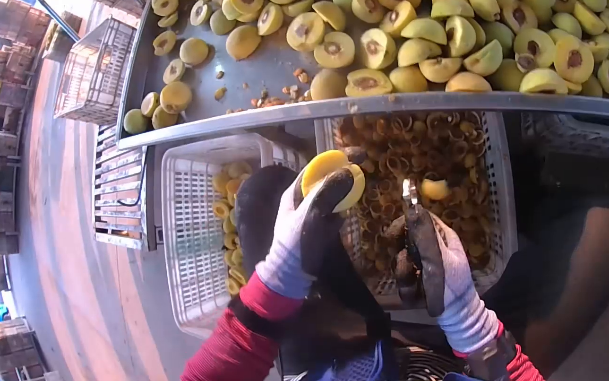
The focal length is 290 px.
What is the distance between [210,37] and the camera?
54.0 cm

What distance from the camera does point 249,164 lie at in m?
0.912

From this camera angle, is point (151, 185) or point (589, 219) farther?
point (151, 185)

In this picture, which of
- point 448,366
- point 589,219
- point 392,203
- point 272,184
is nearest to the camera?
point 589,219

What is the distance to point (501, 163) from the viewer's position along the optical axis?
0.421 metres

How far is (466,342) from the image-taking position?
232 mm

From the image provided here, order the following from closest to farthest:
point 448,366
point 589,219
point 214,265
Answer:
point 589,219, point 448,366, point 214,265

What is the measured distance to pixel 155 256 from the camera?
4.212 feet

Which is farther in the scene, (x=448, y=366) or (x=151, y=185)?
(x=151, y=185)

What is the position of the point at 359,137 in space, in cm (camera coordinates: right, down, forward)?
(12.0, -11.6, 62.0)

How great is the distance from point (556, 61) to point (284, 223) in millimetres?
401

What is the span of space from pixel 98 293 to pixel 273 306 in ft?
6.226

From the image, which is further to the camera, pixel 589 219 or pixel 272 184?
pixel 272 184

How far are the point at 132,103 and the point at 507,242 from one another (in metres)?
0.832

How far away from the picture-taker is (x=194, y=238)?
2.756 feet

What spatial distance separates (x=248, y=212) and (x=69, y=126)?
233.0 cm

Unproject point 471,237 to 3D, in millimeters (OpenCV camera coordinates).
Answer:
(365, 105, 555)

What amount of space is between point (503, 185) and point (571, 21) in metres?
0.312

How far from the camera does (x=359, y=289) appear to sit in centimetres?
36.9

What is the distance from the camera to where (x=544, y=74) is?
0.232 m

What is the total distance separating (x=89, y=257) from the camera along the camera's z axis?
152.3 cm

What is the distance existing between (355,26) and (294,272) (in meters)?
0.379

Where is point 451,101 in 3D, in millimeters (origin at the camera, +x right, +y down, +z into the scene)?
(170, -104, 295)
